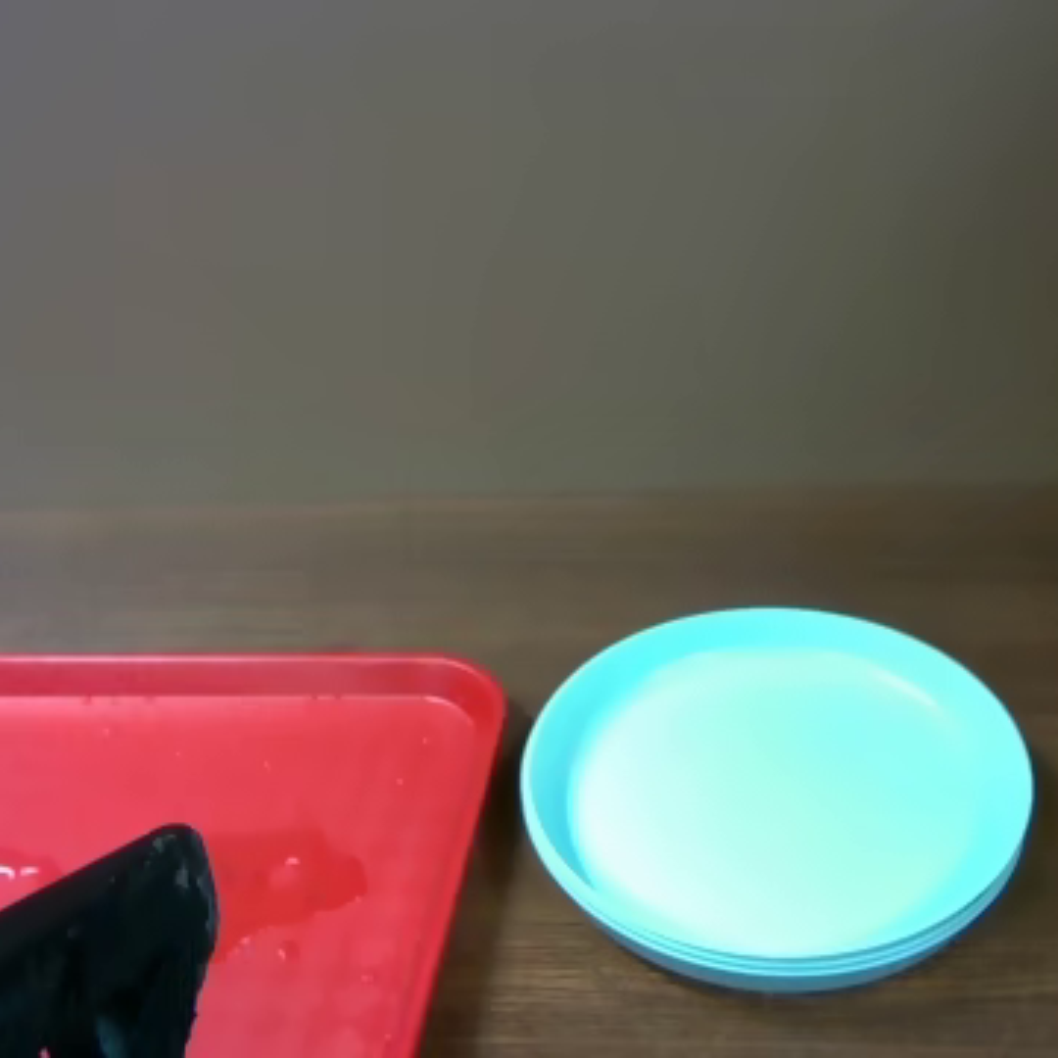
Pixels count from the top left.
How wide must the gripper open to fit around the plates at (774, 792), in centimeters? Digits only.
18
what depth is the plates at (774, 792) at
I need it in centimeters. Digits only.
36
